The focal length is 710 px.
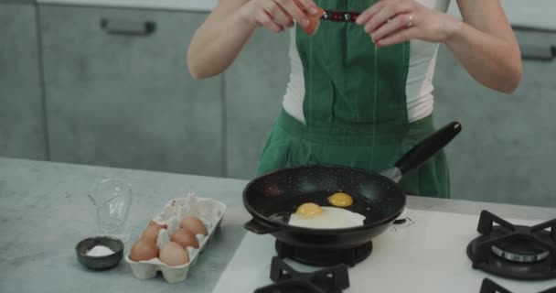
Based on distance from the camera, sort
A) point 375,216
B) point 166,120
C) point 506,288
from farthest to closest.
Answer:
point 166,120, point 375,216, point 506,288

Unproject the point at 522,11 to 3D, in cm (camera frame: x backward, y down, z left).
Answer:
(-236, -45, -81)

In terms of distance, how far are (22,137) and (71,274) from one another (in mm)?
2037

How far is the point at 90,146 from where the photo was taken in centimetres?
293

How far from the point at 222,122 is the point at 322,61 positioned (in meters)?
1.29

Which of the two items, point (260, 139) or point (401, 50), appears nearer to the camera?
point (401, 50)

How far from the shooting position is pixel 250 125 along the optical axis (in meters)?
2.71

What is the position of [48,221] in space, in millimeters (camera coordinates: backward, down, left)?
(-1278, 134, 411)

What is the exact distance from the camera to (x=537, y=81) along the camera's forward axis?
94.9 inches

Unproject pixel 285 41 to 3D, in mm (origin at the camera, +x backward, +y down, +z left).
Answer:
(-2555, -376, -28)

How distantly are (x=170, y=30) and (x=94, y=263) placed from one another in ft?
5.51

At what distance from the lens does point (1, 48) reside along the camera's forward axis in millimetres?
2869

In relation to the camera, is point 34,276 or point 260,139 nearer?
point 34,276

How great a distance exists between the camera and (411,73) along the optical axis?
4.99 ft

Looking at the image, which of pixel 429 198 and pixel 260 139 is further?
pixel 260 139

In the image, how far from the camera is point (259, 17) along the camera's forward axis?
127 centimetres

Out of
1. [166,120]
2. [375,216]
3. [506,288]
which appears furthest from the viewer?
[166,120]

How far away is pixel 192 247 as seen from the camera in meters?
1.10

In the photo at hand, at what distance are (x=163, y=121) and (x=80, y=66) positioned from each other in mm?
392

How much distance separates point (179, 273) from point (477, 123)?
1692 millimetres

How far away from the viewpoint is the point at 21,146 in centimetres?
300

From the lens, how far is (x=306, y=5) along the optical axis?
120 centimetres

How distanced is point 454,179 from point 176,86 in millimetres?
1096
